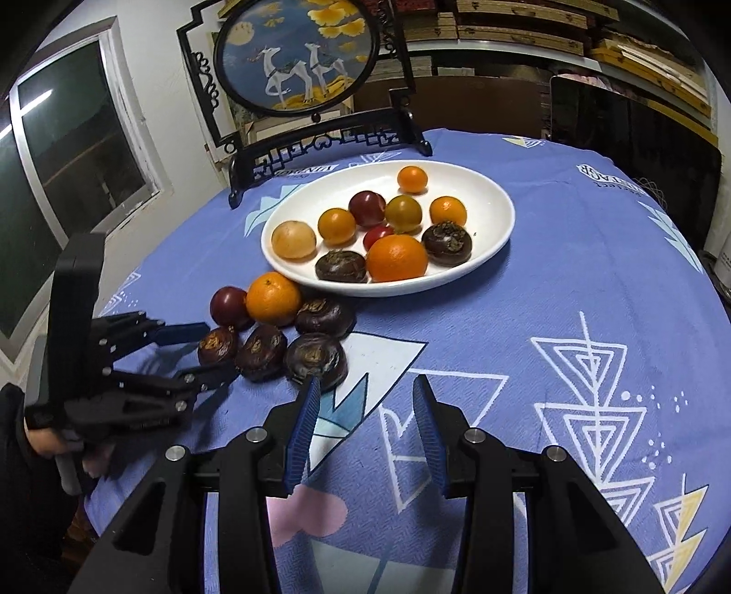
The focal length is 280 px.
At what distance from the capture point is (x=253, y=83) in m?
0.358

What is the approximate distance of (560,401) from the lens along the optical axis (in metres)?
0.137

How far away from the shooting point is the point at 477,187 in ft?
0.928

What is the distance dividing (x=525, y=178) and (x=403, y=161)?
184 mm

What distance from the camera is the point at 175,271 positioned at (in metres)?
0.336

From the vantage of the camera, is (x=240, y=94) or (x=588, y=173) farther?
(x=240, y=94)

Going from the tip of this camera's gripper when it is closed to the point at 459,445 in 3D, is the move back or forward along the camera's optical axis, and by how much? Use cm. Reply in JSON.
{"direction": "back", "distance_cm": 5.4}

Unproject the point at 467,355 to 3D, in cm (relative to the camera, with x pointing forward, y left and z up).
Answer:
(17.6, -6.5, -3.0)

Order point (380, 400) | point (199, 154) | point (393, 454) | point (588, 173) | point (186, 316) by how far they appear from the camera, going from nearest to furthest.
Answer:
point (393, 454) < point (380, 400) < point (186, 316) < point (588, 173) < point (199, 154)

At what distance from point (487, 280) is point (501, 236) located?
3.9 centimetres

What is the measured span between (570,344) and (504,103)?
1.143m

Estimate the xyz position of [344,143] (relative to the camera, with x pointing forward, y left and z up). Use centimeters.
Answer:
(49.0, 4.7, 33.3)

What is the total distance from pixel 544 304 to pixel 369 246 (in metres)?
0.152

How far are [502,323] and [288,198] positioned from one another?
0.892ft

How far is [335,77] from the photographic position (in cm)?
38.3

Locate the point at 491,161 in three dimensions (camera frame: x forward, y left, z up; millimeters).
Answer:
(398, -211, 254)

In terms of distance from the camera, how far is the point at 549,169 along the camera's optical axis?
1.145 ft

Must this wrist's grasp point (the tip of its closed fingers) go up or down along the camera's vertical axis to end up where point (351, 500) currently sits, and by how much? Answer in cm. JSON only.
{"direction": "down", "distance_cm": 6.4}

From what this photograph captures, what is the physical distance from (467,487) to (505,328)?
144 mm

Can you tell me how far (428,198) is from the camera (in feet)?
1.026

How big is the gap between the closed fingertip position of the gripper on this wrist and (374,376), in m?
0.051

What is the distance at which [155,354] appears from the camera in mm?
227

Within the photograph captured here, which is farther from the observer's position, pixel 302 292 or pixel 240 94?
pixel 240 94

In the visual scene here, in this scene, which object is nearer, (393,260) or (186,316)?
(393,260)

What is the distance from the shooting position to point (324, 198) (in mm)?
337

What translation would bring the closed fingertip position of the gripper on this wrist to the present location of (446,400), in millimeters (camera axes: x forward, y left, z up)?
(29, -45, -17)

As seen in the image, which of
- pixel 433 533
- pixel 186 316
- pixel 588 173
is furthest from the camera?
pixel 588 173
